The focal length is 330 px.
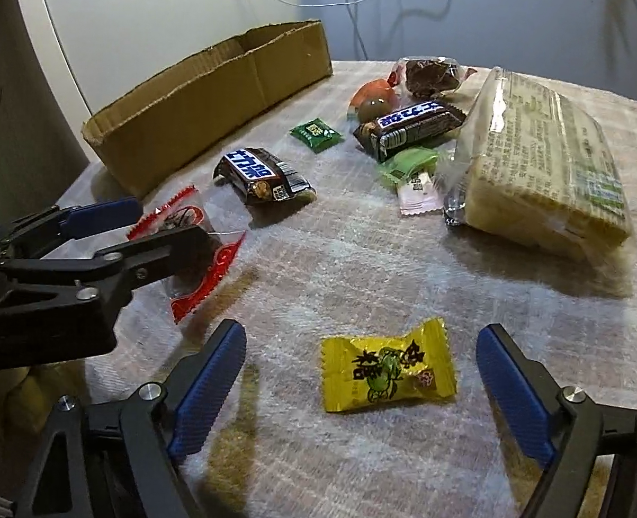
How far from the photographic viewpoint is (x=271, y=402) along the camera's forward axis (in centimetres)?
11.5

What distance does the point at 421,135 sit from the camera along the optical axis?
0.194m

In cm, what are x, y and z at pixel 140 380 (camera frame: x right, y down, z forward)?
(-8.7, 5.9, 13.2)

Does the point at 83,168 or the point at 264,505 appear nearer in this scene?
the point at 264,505

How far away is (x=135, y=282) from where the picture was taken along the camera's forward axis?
0.358 ft

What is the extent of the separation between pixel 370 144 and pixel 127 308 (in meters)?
0.182

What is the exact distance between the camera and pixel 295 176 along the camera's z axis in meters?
0.188

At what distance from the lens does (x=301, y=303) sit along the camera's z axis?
0.465 feet

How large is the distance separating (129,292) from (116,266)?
1.2 cm

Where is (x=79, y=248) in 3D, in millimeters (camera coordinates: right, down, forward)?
(-206, -5, 224)

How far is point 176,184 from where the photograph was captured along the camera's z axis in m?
0.240

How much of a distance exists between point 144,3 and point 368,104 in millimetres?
436

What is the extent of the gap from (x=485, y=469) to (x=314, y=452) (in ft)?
0.191

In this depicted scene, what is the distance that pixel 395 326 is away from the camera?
0.124 meters

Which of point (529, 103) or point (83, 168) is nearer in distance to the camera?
point (529, 103)

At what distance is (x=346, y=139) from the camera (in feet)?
0.748

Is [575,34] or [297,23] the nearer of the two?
[297,23]

